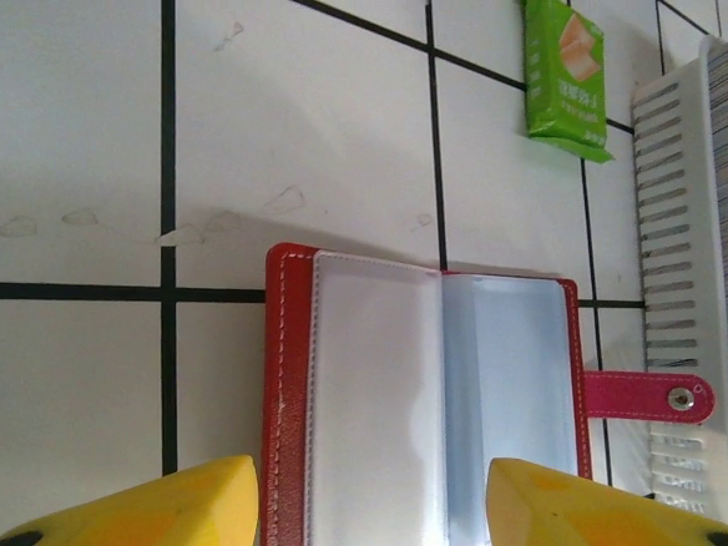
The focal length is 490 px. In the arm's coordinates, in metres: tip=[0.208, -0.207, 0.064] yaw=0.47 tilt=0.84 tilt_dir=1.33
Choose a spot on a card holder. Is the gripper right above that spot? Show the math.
Card holder: at (410, 374)
Spot straight below the gripper: (289, 457)
Error right in the image ≈ 0.045 m
Error up in the image ≈ 0.020 m
Image right, in the arm's axes = (cos(yaw), sin(yaw)) = (cos(0.47), sin(0.47)) = (0.892, 0.453)
Image up, in the arm's axes = (-sin(yaw), cos(yaw)) = (-0.453, 0.892)
Move = error right · image right + error up · image up = 0.045 · (0.892, 0.453) + 0.020 · (-0.453, 0.892) = (0.031, 0.038) m
New position = tip + move = (0.208, -0.207) + (0.031, 0.038) = (0.239, -0.169) m
Length of the move = √(0.031² + 0.038²) = 0.049 m
Lined up (within 0.02 m)? 0.049 ≥ 0.02, so no
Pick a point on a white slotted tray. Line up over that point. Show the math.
White slotted tray: at (693, 458)
Spot straight below the gripper: (289, 457)
Error right in the image ≈ 0.208 m
Error up in the image ≈ -0.021 m
Image right, in the arm's axes = (cos(yaw), sin(yaw)) = (cos(0.47), sin(0.47)) = (0.892, 0.453)
Image up, in the arm's axes = (-sin(yaw), cos(yaw)) = (-0.453, 0.892)
Move = error right · image right + error up · image up = 0.208 · (0.892, 0.453) + (-0.021) · (-0.453, 0.892) = (0.195, 0.075) m
New position = tip + move = (0.208, -0.207) + (0.195, 0.075) = (0.403, -0.132) m
Length of the move = √(0.195² + 0.075²) = 0.209 m
Already lined up (within 0.02 m)? 0.209 ≥ 0.02, so no
